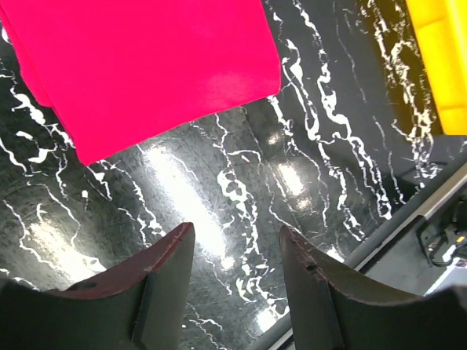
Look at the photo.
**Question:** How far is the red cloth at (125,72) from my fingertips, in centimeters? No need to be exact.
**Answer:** About 20cm straight-line.

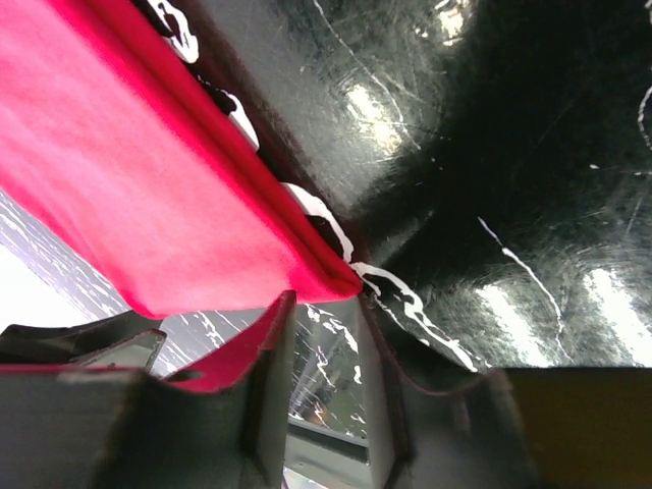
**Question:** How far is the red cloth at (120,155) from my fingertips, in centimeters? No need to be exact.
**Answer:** About 10cm straight-line.

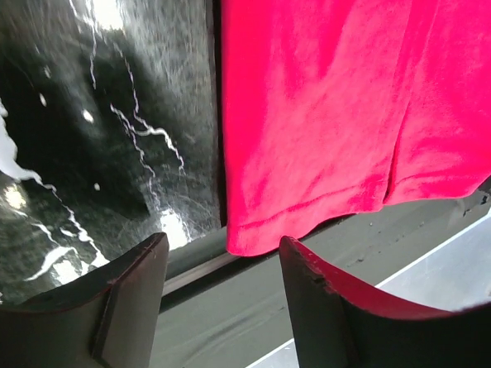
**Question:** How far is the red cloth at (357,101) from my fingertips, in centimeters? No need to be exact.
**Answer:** About 11cm straight-line.

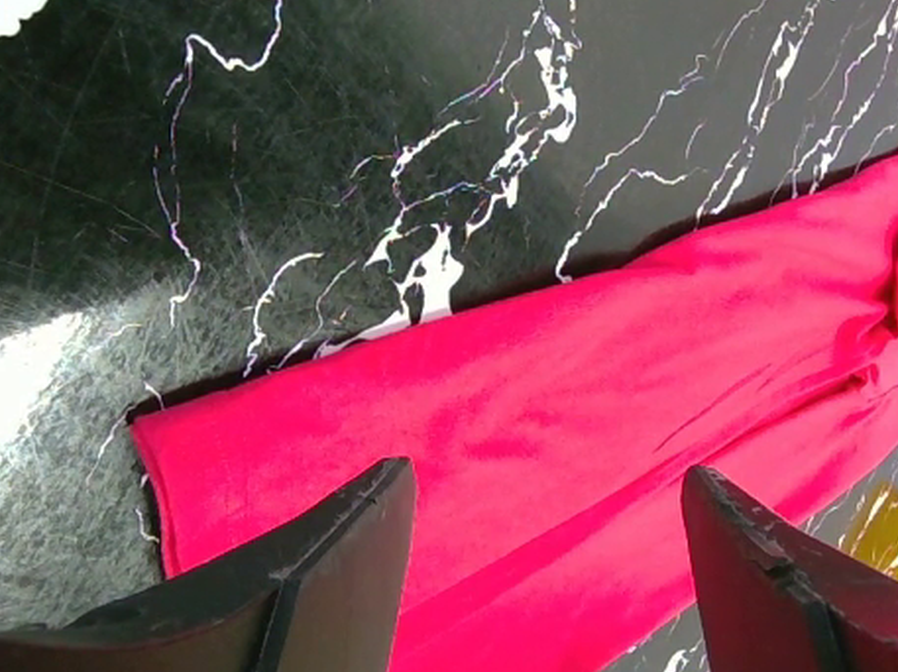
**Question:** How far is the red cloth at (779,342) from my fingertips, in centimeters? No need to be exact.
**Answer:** About 27cm straight-line.

